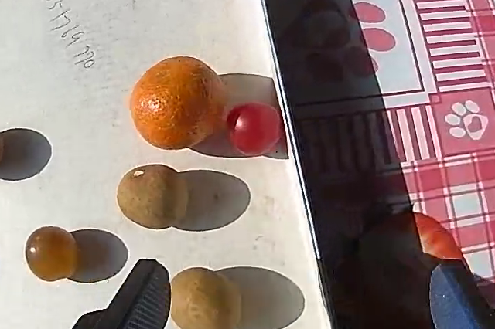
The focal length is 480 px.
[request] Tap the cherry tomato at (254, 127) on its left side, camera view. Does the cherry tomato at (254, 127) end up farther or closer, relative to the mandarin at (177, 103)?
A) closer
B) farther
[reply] B)
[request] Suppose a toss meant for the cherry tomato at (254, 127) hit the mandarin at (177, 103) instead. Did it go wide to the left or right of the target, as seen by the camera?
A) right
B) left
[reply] B)
